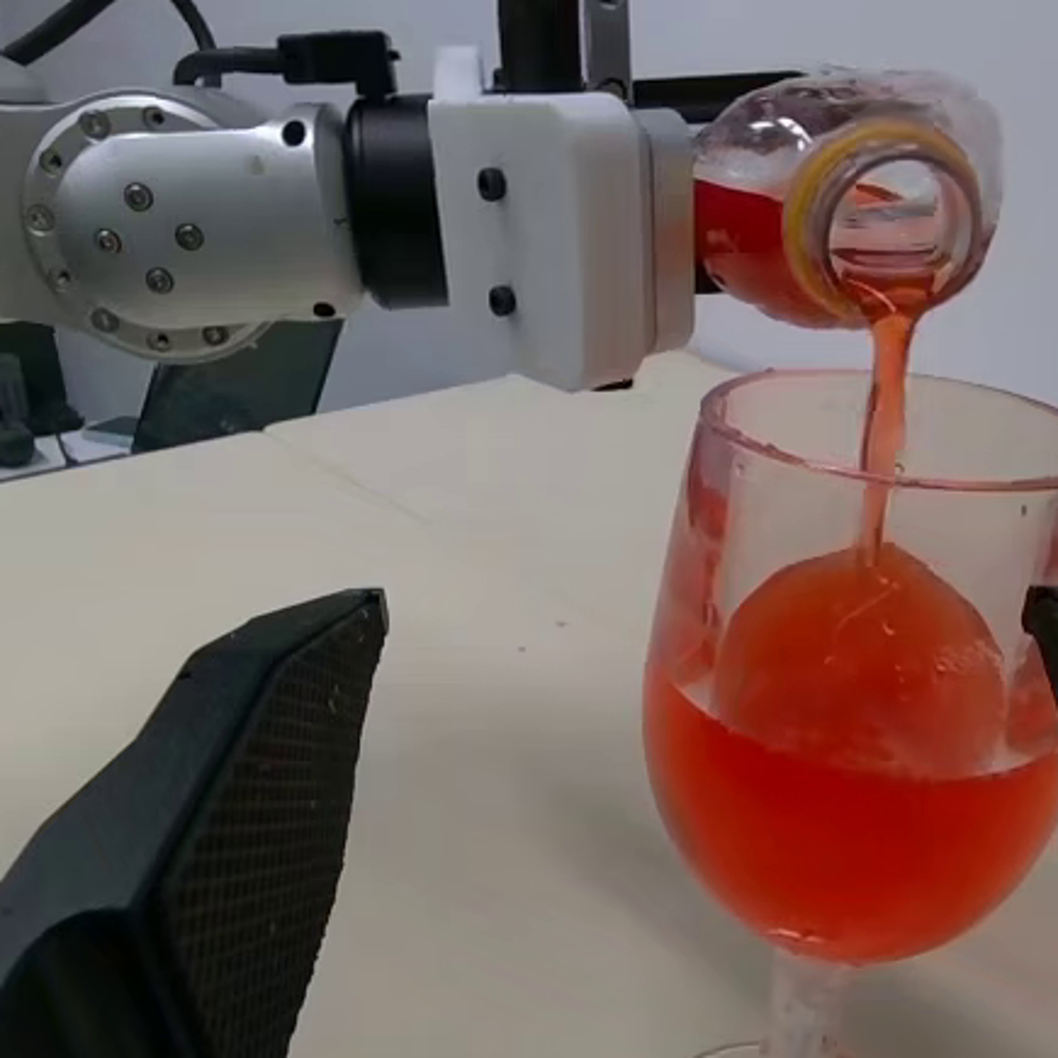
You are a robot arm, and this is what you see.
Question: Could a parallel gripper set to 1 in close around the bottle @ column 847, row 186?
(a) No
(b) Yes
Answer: a

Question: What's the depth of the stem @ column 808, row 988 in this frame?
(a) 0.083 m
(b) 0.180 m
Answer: b

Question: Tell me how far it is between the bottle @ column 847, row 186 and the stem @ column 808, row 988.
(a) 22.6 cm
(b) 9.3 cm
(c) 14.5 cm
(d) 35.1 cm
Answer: c

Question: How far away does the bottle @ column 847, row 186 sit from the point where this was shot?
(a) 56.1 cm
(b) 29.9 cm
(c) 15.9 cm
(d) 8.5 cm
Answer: c

